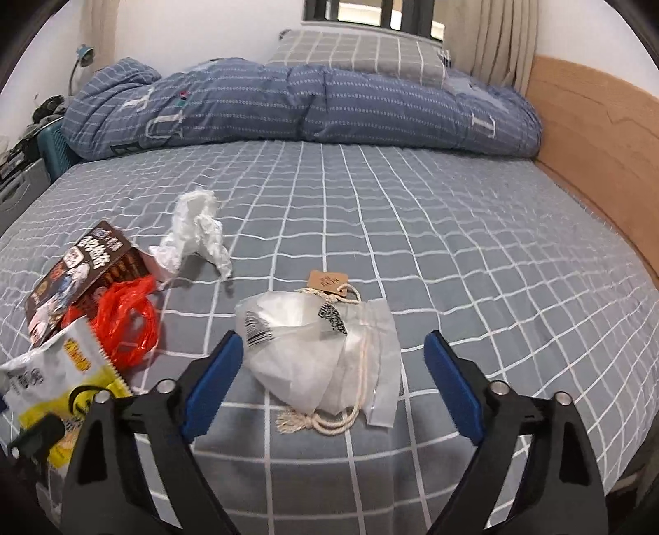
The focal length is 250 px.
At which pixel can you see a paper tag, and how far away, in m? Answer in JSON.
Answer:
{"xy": [327, 281], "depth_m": 0.219}

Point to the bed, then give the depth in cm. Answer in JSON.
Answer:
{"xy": [432, 231], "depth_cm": 31.1}

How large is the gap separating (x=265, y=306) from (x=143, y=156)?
0.743m

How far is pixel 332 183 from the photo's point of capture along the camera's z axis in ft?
1.360

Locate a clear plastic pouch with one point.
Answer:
(325, 357)

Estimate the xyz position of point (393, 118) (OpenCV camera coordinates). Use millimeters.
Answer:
(150, -392, 570)

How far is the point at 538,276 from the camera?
10.06 inches

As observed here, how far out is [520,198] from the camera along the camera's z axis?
487 millimetres

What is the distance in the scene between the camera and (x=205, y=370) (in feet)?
0.249

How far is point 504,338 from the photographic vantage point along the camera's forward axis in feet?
0.629

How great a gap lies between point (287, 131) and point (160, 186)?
0.353m

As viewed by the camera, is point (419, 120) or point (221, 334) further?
point (419, 120)

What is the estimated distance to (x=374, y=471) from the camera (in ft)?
0.370

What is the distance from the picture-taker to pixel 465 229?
32.1 cm

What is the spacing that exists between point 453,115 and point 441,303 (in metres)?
0.646

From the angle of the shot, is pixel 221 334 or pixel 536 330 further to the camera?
pixel 536 330

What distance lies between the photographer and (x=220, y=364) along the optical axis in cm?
8.4

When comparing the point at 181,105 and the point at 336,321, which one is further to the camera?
the point at 181,105

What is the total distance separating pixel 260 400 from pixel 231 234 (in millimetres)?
191

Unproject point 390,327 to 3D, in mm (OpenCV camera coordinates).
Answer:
(41, 44, 185)
